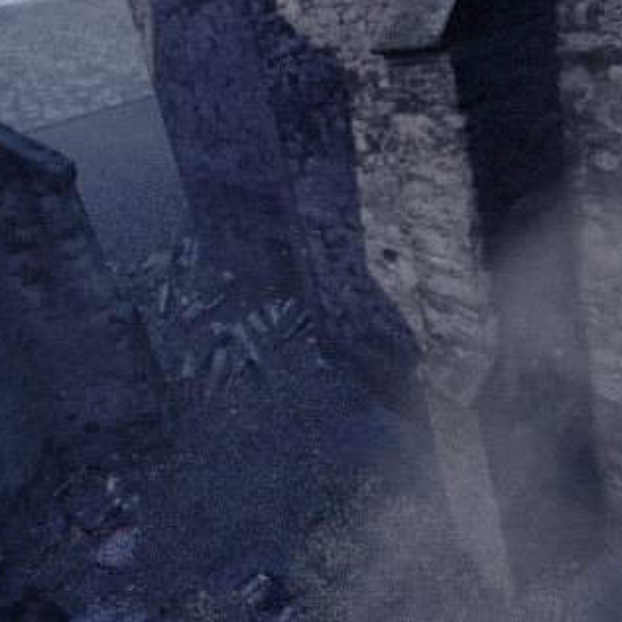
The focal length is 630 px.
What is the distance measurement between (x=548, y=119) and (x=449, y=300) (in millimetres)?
1451

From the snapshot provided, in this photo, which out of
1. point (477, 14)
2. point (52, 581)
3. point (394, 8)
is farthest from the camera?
point (52, 581)

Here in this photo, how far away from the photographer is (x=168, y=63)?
11.8 m

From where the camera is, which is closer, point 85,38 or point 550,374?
point 550,374

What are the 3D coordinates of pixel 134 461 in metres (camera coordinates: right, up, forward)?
(-2.20, -1.80, 8.22)

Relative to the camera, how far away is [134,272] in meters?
14.8

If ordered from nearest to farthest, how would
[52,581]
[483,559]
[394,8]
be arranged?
[394,8]
[483,559]
[52,581]

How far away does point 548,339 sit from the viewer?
4.93 m

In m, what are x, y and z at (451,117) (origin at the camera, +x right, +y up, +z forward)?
(0.89, 1.24, 3.84)

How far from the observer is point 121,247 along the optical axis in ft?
59.3

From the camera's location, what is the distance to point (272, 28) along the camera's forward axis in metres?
6.92

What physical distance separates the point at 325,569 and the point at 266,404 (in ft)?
10.8

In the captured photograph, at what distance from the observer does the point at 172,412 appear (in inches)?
340

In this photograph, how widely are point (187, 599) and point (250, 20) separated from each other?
247 inches

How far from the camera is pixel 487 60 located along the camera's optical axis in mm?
3802

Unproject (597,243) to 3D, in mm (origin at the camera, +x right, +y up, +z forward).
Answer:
(2080, 521, 4574)

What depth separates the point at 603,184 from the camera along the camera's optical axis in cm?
429

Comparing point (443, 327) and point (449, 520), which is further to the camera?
point (449, 520)

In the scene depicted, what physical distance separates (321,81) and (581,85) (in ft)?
10.5

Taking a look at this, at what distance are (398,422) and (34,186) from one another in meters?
5.22

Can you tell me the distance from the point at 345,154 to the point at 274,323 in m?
4.72

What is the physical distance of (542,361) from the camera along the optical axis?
4954 millimetres

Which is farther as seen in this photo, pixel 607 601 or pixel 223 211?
pixel 223 211
